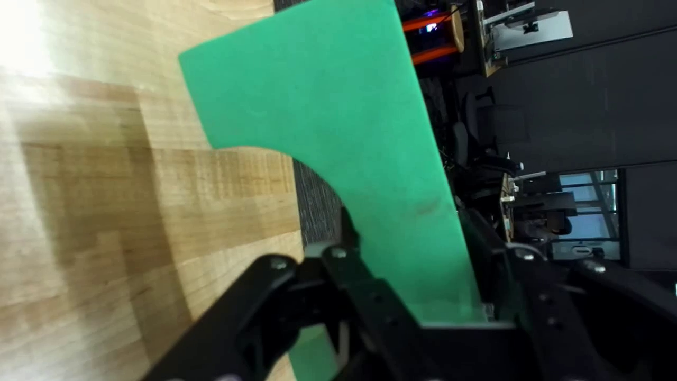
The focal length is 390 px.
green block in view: YES
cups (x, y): cups not visible
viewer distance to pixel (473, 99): 4.605 m
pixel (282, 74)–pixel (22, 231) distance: 0.101 m
